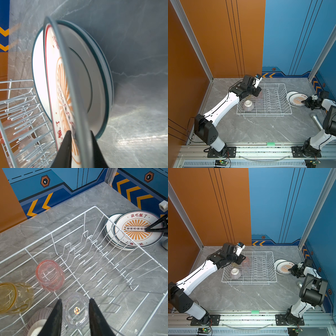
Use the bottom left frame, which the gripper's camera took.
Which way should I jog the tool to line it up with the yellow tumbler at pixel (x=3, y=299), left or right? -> left
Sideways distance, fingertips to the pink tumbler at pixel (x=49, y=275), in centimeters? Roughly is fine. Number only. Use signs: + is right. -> -7
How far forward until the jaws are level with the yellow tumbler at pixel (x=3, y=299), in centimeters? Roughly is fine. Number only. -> 9
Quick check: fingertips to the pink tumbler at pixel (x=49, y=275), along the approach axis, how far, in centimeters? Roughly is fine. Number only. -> 13
